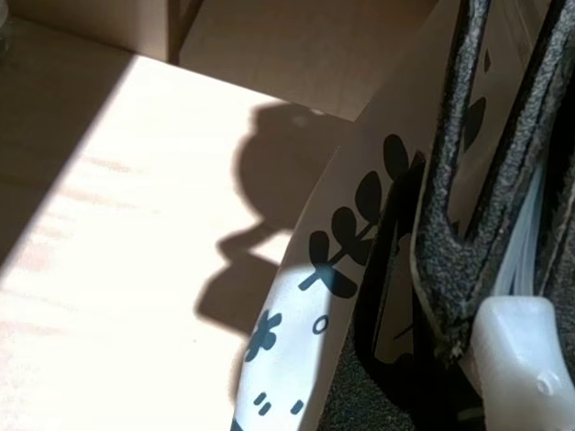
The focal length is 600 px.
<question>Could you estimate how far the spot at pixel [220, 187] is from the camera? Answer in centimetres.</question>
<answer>about 30.0 centimetres</answer>
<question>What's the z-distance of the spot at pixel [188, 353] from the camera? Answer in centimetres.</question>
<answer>about 25.4 centimetres</answer>
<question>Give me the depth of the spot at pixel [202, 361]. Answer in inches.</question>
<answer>about 9.9 inches</answer>
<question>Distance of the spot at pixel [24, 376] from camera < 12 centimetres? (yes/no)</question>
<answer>no</answer>
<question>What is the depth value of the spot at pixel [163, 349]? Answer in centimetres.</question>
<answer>about 25.3 centimetres</answer>
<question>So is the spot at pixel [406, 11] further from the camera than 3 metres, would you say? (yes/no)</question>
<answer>no</answer>
